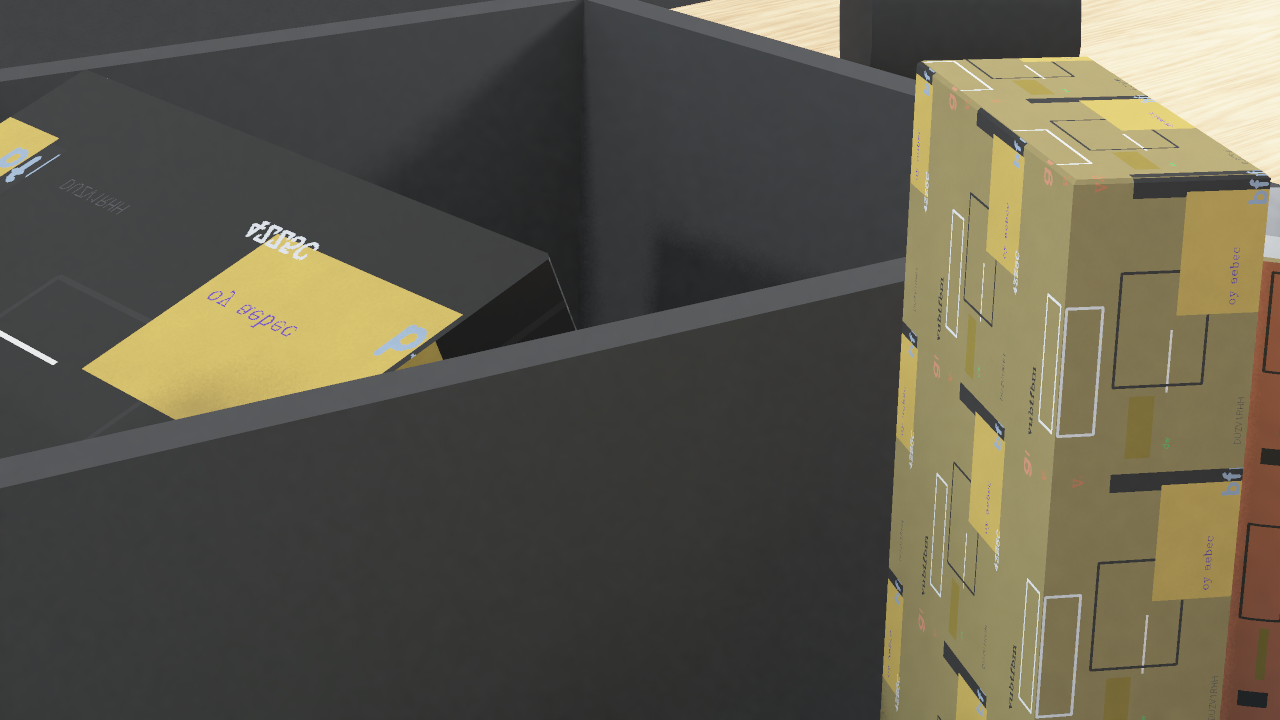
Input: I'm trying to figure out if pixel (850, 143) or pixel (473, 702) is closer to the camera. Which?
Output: pixel (473, 702)
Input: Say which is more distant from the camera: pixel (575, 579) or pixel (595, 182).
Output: pixel (595, 182)
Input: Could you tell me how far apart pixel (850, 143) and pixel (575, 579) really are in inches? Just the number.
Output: 10.8
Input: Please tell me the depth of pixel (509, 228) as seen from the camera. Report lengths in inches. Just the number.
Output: 39.5
